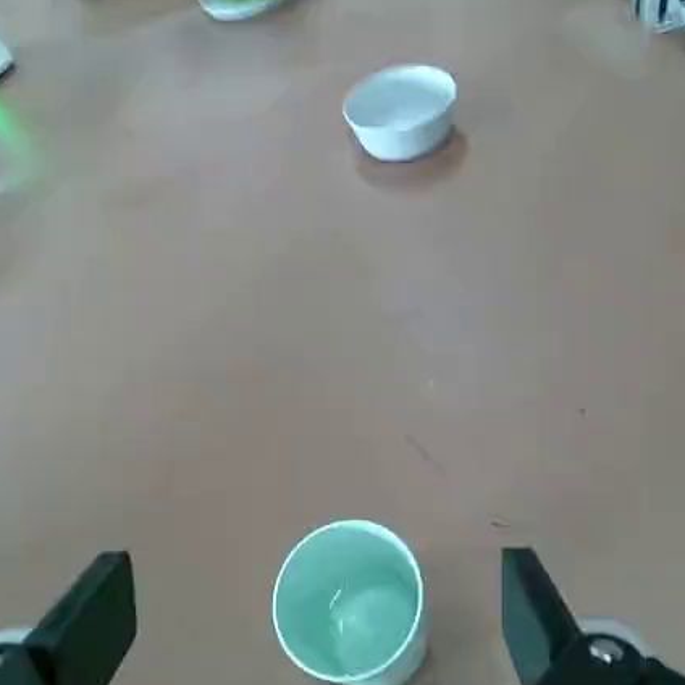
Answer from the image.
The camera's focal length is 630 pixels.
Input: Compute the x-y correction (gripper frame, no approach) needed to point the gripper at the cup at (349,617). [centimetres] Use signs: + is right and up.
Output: (0.3, -13.8)
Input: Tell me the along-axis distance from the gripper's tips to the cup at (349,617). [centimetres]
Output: 19.9
